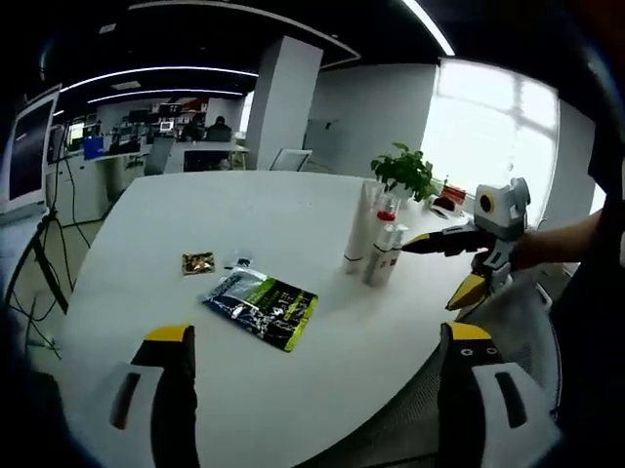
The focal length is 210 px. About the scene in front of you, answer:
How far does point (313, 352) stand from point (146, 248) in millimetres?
395

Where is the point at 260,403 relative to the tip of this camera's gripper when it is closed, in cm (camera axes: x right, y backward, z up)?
(-5.9, -3.5, -13.2)

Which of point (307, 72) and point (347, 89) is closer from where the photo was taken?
point (307, 72)

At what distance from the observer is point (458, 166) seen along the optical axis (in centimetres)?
197.9

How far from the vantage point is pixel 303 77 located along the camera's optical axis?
245.3 centimetres

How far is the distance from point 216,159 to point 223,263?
3.363 meters

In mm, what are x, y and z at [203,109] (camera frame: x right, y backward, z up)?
(-3583, -4925, 3898)

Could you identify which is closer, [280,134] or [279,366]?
[279,366]

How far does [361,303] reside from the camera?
34.2cm

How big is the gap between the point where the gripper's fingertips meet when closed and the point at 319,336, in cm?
16.9

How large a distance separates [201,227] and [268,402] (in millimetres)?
428

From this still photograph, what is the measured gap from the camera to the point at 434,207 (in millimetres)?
1340

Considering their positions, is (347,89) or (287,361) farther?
(347,89)

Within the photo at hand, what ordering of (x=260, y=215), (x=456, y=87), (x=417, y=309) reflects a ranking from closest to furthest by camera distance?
(x=417, y=309) < (x=260, y=215) < (x=456, y=87)

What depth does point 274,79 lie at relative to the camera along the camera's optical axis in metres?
2.259

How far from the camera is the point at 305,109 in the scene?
2.780m

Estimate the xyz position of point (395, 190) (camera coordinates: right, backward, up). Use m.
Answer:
(0.440, -1.083, 0.239)

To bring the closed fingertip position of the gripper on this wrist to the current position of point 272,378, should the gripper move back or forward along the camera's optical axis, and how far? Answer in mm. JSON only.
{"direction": "forward", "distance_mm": 68}

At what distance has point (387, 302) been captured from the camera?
0.353 meters

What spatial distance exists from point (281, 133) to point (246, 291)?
2951 millimetres

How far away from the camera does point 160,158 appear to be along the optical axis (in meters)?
1.450

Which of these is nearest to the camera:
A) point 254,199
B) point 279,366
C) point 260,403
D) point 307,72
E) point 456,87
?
point 260,403

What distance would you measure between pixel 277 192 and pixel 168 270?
1.909 ft

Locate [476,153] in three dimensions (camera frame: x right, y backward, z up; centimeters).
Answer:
(187.0, -176.5, 94.0)

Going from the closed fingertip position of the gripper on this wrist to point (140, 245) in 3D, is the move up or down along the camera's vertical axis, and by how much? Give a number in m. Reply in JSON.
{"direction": "up", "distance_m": 0.024}

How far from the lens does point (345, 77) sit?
9.575ft

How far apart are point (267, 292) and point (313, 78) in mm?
3354
